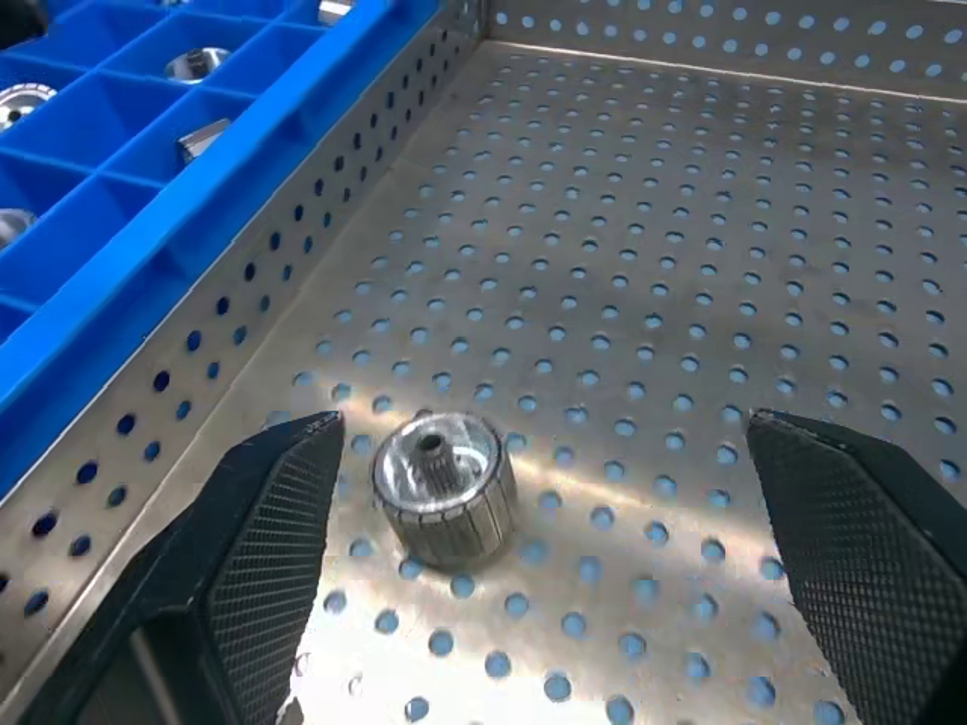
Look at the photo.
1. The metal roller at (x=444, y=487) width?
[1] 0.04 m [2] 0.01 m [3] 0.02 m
1
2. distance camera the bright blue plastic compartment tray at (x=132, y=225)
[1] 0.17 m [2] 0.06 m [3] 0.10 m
1
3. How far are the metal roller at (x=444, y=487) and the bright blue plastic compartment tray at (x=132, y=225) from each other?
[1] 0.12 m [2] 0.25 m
1
